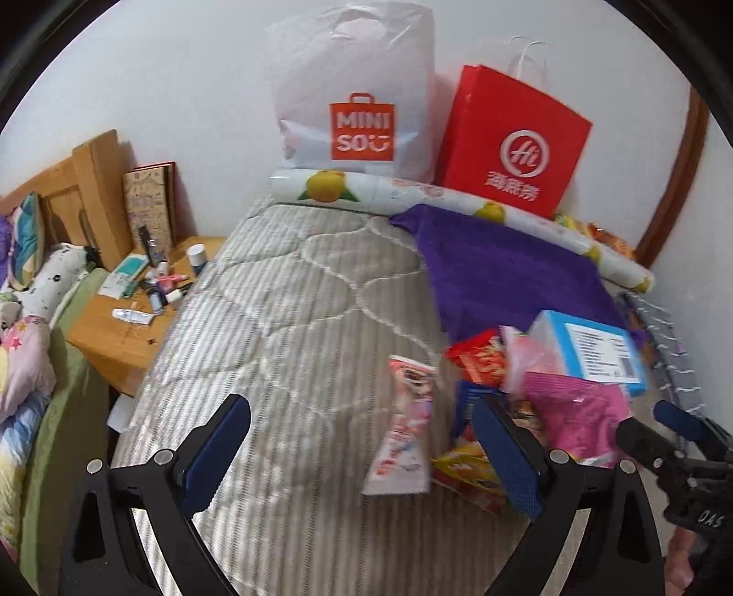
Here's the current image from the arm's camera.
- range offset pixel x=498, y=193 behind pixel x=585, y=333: 7.4 inches
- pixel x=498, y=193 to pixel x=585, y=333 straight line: 11.5 inches
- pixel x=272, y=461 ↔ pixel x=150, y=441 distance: 3.9 inches
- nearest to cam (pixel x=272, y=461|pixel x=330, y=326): Pixel x=272, y=461
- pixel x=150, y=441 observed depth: 5.9 inches
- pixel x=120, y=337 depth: 14.8 inches
